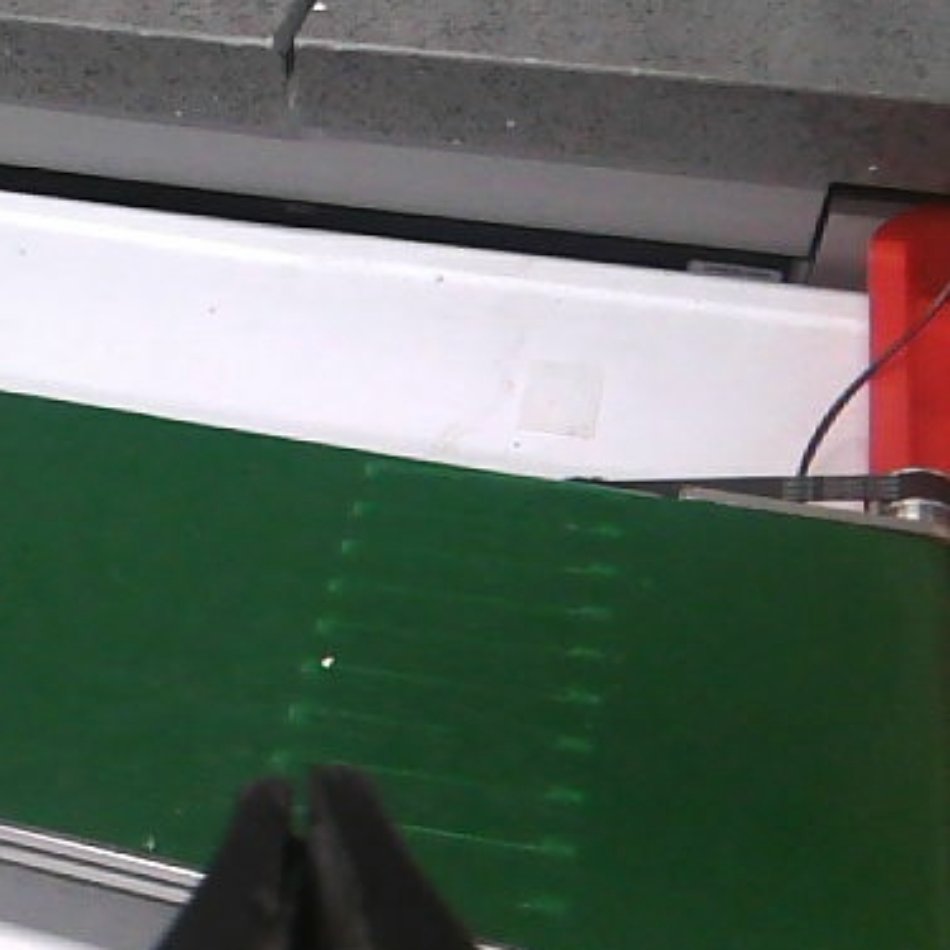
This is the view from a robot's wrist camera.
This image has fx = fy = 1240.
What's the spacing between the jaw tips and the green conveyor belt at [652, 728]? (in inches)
Roughly 9.0 in.
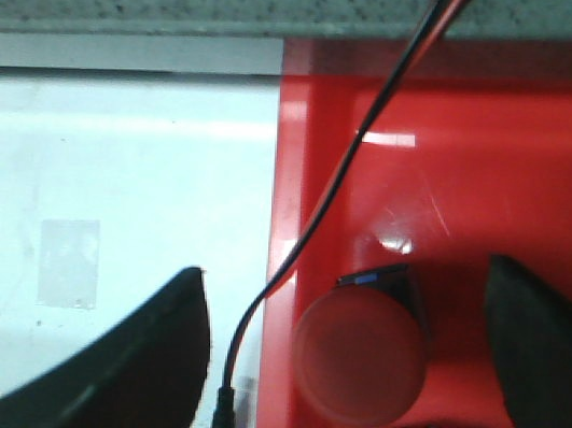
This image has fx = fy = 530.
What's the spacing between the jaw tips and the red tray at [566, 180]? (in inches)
Roughly 5.2 in.
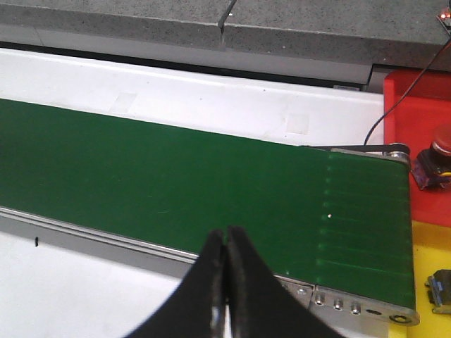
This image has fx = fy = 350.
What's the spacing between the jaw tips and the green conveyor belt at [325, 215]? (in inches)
Roughly 9.0 in.
